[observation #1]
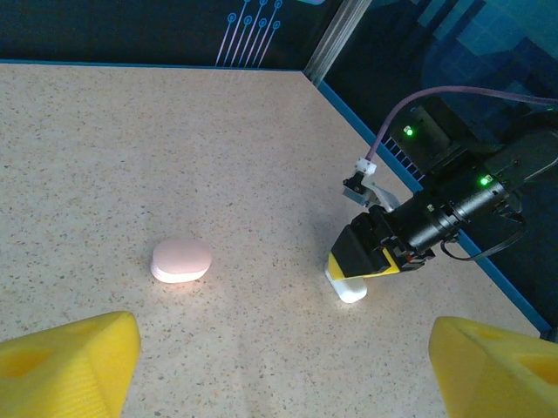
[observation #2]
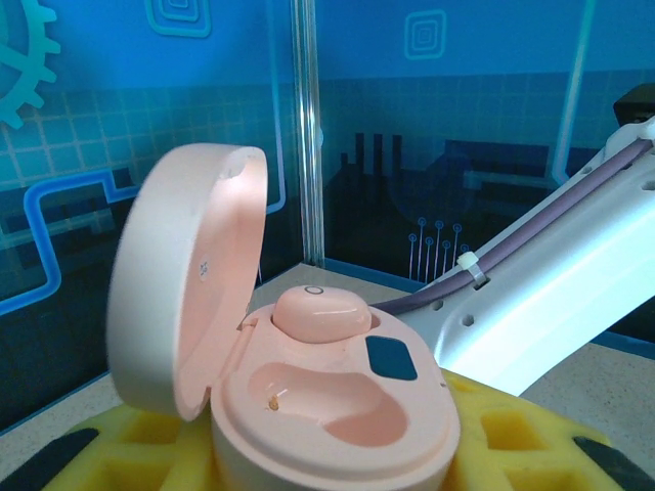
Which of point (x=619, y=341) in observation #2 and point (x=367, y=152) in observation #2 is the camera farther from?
point (x=367, y=152) in observation #2
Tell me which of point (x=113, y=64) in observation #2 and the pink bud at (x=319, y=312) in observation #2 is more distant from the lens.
point (x=113, y=64) in observation #2
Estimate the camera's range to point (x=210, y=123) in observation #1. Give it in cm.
52.5
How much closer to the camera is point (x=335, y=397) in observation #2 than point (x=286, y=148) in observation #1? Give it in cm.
51.1
